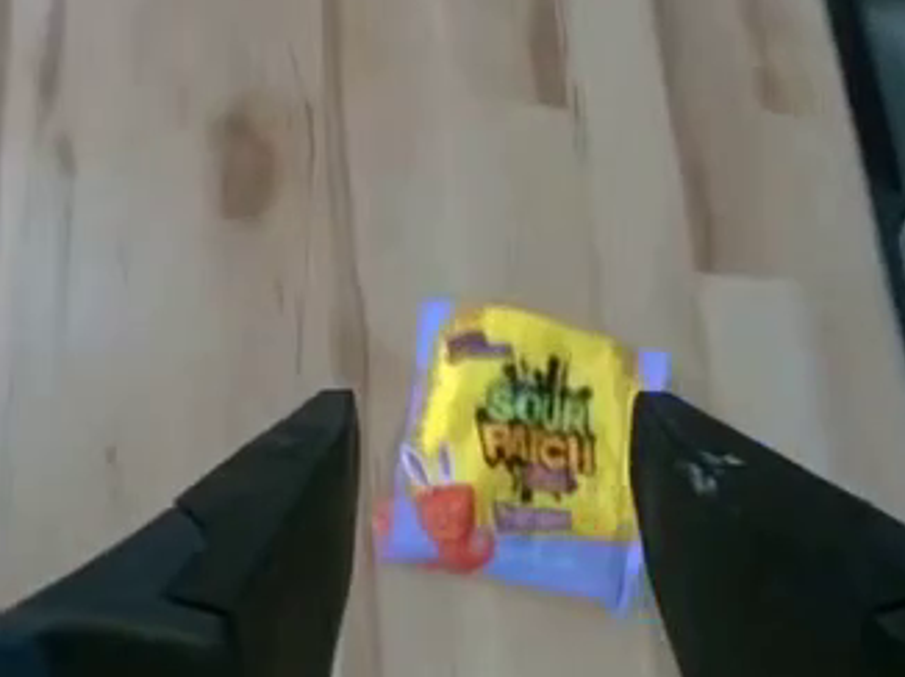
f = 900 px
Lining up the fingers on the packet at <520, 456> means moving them two centimetres to the right and eight centimetres down.
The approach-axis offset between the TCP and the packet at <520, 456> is twelve centimetres.
